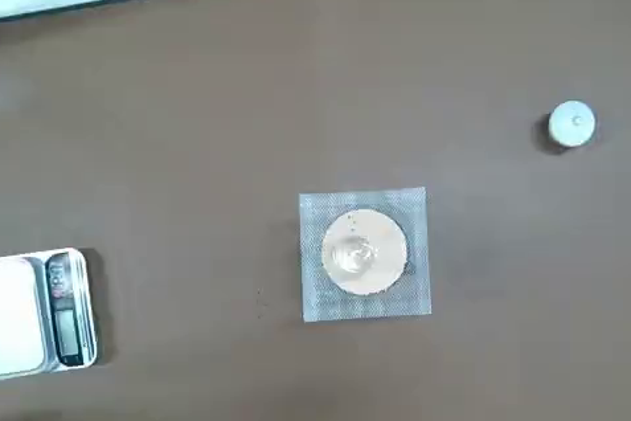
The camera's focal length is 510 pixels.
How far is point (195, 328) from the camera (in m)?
0.638
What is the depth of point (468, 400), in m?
0.624
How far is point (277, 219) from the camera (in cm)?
63.3
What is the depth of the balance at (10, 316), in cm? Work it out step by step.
True size: about 14.5 cm
Endpoints: (3, 257), (19, 377)
Size in pixels = sqrt((19 - 3)^2 + (377 - 257)^2) = 121 px
Depth = focal length * true size / size in pixels = 510 * 14.5 / 121 = 61.1 cm
